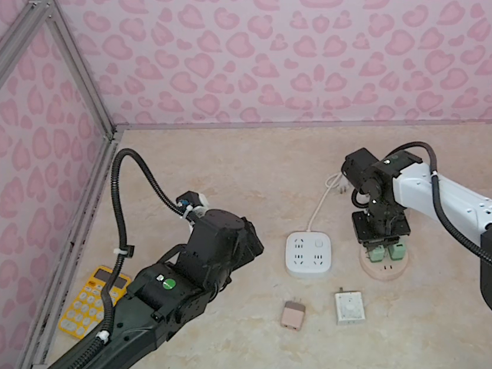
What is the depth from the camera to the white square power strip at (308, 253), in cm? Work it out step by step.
Edge pixels: (284, 253), (331, 253)
True size ≈ 10.2 cm
Size in the image = 331 - 284 = 47 px
Focal length ≈ 440 px
Depth = focal length · true size / size in the image = 440 · 10.2 / 47 = 95.5 cm
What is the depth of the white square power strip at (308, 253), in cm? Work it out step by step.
Edge pixels: (308, 229), (308, 277)
True size ≈ 10.4 cm
Size in the image = 277 - 229 = 48 px
Depth = focal length · true size / size in the image = 440 · 10.4 / 48 = 95.3 cm
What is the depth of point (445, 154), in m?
1.172
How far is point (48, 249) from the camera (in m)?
1.002
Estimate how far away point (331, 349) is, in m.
0.852
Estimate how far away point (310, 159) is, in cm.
116.5
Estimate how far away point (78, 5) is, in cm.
98.5
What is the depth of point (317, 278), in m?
0.941
